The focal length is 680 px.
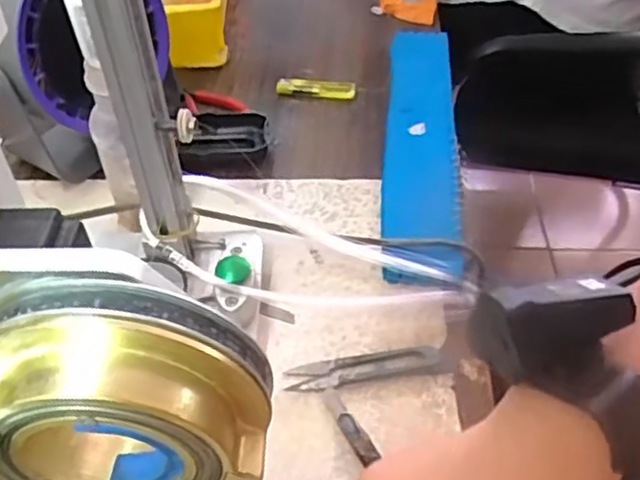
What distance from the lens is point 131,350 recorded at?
240mm

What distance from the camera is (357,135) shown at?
0.63 m

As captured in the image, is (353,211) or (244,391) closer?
(244,391)

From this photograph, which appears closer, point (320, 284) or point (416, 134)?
point (320, 284)

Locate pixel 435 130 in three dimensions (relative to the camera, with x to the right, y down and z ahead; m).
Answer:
(0.105, -0.099, 0.614)

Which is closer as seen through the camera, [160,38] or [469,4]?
[160,38]

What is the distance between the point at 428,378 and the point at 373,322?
58mm

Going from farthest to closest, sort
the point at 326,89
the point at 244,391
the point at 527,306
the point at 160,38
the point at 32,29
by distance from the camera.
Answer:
the point at 326,89 > the point at 160,38 > the point at 32,29 > the point at 527,306 > the point at 244,391

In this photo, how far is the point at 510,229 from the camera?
1469mm

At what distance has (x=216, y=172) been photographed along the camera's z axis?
1.920 feet

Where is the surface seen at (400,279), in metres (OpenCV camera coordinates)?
(0.060, 0.029, 0.502)

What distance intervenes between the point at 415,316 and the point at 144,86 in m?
0.24

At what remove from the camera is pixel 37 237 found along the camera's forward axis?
37.6cm

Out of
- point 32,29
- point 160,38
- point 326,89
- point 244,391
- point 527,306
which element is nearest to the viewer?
point 244,391

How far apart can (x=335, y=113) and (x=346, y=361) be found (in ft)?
0.94

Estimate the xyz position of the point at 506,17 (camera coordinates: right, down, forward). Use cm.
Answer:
(25.4, -30.3, 92.3)

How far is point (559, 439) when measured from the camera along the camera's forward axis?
307mm

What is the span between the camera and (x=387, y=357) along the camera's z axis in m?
0.46

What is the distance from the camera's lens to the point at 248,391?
26.2 cm

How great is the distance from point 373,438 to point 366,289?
0.407 ft

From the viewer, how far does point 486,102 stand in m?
0.93

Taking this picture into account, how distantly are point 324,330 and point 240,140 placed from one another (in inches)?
8.55

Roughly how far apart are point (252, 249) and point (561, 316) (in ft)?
0.87
